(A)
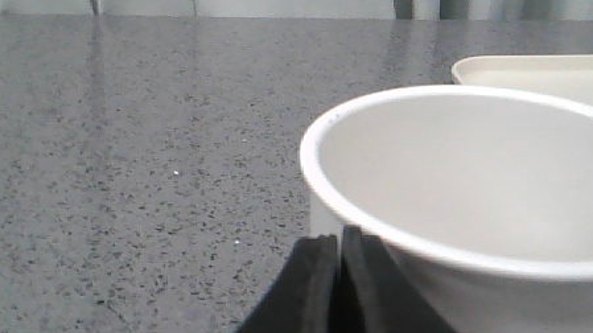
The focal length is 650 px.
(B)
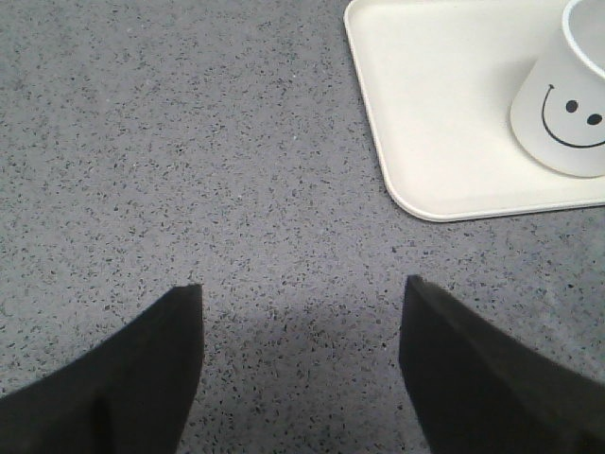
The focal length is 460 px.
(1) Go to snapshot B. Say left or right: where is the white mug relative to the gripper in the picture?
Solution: Right.
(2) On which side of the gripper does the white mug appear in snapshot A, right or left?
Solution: Right.
